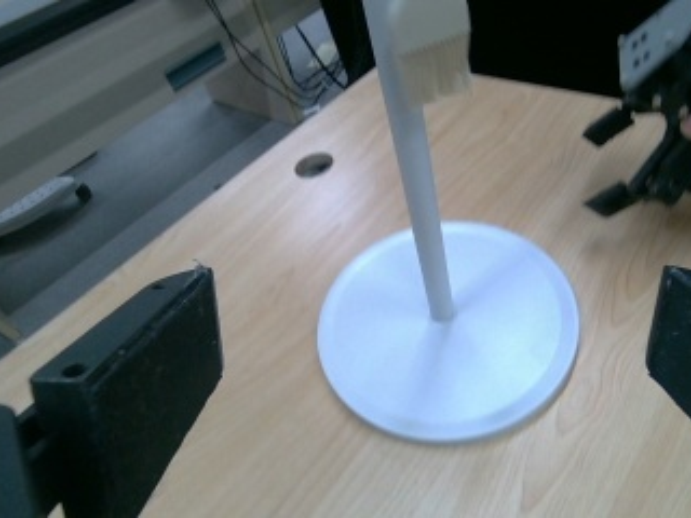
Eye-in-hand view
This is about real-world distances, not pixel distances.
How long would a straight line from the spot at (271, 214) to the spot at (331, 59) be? Roughly 1.72 metres.
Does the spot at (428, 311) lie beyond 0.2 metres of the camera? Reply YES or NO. YES.
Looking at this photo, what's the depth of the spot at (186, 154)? Roughly 1.83 metres.
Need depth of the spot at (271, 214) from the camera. Roughly 0.53 metres.
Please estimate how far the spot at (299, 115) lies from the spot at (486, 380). Roughly 1.59 metres.
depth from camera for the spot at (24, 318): Roughly 1.43 metres.
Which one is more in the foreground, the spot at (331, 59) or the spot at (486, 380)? The spot at (486, 380).
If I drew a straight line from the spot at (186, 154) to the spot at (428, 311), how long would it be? Roughly 1.65 metres.
